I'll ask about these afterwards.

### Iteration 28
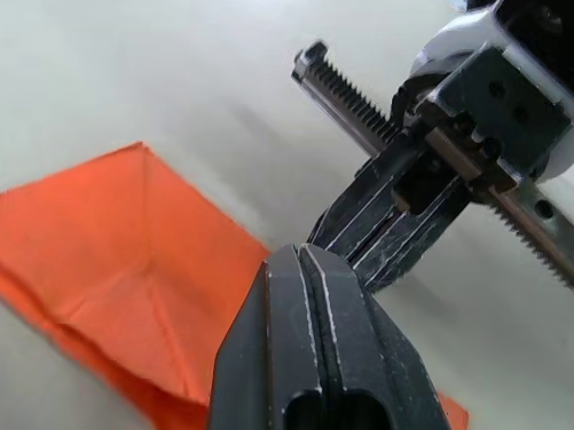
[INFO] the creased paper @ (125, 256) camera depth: 135 millimetres.
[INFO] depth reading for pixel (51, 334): 114 millimetres.

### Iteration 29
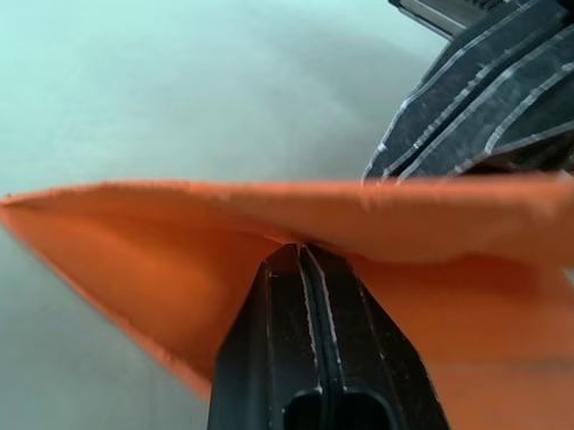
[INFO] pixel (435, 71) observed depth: 86 millimetres.
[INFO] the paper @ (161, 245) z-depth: 101 millimetres.
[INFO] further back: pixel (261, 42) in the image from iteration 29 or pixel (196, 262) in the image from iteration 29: Pixel (261, 42) in the image from iteration 29.
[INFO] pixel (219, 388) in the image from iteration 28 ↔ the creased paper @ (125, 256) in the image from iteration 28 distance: 84 millimetres.
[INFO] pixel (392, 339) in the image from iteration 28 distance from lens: 68 millimetres.
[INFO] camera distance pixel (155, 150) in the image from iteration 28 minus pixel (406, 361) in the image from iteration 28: 118 millimetres.
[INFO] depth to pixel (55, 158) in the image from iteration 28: 157 millimetres.
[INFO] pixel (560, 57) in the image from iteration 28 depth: 140 millimetres.
